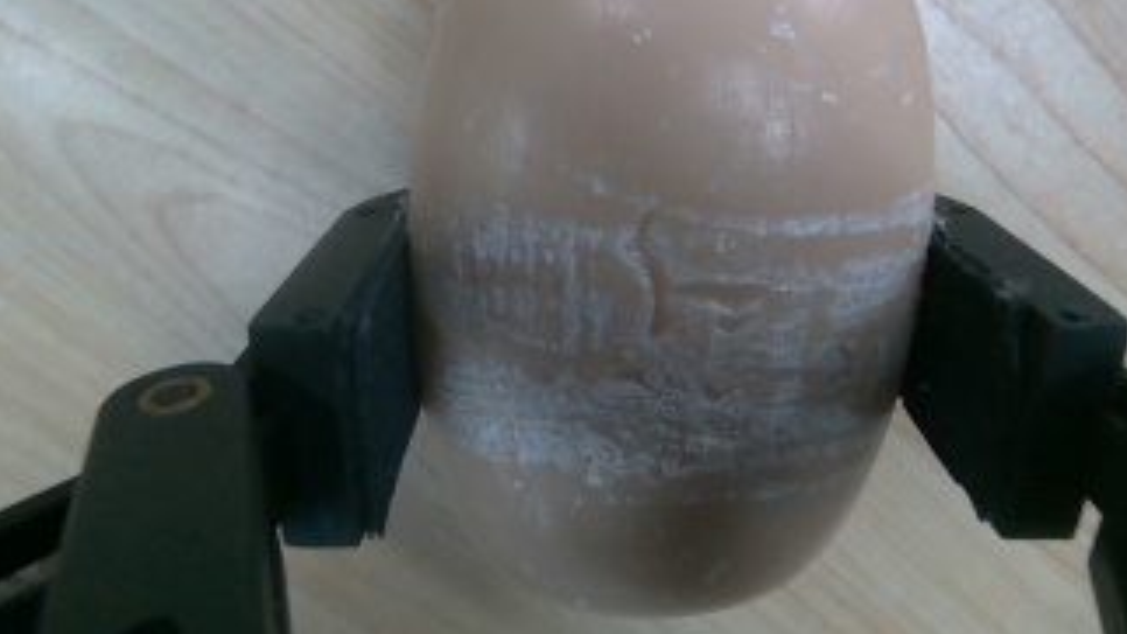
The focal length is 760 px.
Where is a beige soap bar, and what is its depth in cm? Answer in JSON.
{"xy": [670, 162], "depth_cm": 6.4}
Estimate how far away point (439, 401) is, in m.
0.079
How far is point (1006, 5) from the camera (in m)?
0.100
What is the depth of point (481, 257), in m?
0.071
